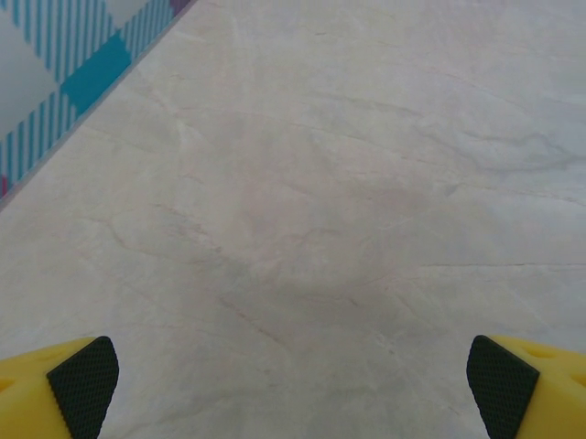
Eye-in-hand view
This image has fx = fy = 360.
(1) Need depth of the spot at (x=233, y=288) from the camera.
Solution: 7.2 inches, roughly.
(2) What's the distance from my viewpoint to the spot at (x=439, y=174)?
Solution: 8.3 inches from the camera.
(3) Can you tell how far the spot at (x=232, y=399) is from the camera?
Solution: 6.1 inches.
